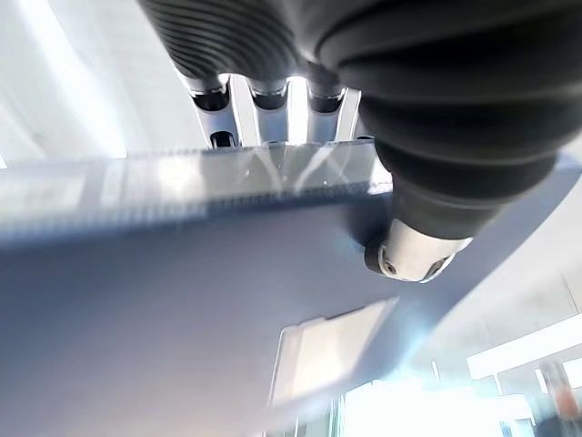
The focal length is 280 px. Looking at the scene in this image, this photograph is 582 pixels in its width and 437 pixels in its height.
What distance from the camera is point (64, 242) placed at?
7.0 centimetres

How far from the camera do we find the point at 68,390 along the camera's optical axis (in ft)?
0.354

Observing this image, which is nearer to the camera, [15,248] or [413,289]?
[15,248]

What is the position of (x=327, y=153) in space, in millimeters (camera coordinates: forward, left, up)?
(100, -10, 29)

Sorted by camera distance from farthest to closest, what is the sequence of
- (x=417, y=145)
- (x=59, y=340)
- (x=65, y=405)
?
1. (x=65, y=405)
2. (x=59, y=340)
3. (x=417, y=145)

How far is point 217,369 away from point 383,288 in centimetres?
8.7

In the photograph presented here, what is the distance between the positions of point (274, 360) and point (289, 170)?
10.2 centimetres

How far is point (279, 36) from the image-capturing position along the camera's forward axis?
69 mm

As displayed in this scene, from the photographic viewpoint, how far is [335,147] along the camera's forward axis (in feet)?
0.340

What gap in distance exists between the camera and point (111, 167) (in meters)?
0.085

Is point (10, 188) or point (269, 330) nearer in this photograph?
point (10, 188)

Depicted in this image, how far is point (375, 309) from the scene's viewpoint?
0.482ft

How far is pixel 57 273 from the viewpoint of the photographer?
0.074 meters

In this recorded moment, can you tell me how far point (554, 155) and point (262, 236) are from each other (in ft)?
0.234

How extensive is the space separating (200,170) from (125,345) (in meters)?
0.068

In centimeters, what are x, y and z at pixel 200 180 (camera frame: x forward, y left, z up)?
(8.6, 3.0, 1.6)

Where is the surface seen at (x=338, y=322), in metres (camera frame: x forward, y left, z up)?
(0.142, -0.020, -0.044)

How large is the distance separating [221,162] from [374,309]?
0.345 feet

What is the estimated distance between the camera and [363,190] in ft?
0.302

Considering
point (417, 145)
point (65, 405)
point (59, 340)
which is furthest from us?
point (65, 405)

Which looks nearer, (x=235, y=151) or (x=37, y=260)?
(x=37, y=260)

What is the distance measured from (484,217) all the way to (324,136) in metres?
0.088

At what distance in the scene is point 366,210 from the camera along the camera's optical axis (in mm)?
96
